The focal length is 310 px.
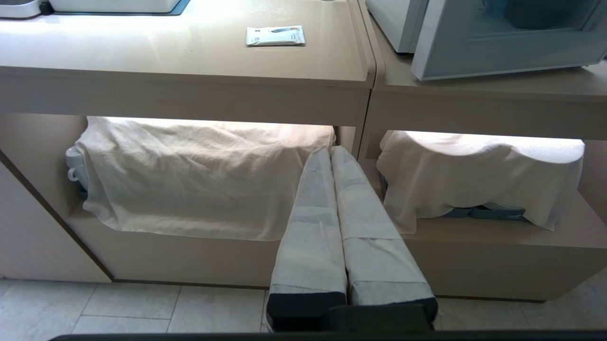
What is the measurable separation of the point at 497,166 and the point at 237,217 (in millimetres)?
734

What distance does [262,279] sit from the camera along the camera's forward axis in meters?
1.119

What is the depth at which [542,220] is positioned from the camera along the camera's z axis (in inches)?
34.06

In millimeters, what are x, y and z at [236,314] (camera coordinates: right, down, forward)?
(-246, 512, 1129)

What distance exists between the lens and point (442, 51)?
1.754 ft

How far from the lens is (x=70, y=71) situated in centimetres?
55.1

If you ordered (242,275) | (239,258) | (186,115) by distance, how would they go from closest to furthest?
(186,115) → (239,258) → (242,275)

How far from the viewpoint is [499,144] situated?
2.667 feet

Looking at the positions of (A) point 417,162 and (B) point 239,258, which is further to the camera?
(B) point 239,258

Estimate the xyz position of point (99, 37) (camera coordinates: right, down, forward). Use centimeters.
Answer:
(-43.2, -29.2, 65.1)

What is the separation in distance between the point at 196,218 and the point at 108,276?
20.05 inches

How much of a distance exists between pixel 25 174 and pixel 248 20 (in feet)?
2.235

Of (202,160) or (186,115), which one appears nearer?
(186,115)

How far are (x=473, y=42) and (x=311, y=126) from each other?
0.452 meters

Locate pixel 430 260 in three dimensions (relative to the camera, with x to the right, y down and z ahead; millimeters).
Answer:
(403, 274, 981)

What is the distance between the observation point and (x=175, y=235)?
91.4cm

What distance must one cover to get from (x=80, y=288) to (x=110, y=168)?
614mm

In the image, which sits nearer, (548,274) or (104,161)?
(104,161)

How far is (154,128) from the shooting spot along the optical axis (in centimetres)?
90.2

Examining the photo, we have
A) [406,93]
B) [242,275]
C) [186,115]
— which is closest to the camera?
[406,93]

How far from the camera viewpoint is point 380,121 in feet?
2.003

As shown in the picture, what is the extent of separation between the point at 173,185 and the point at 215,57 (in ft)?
1.483

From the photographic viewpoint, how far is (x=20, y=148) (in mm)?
755
